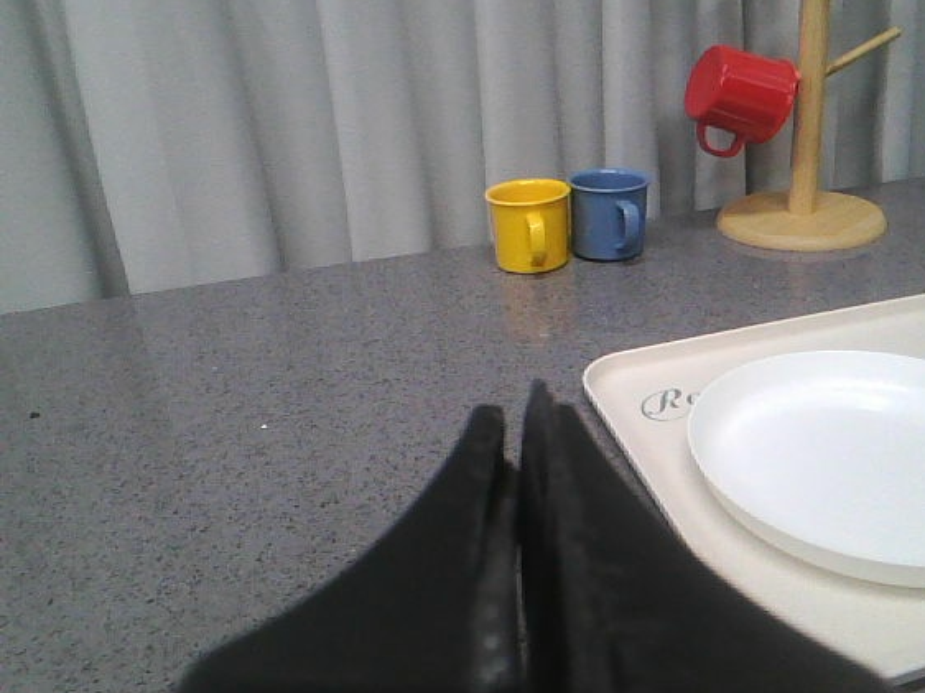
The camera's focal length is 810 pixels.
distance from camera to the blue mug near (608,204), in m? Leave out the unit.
0.709
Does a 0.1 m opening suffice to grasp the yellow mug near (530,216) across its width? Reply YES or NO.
YES
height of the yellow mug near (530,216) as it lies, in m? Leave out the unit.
0.067
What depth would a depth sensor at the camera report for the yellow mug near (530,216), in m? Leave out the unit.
0.695
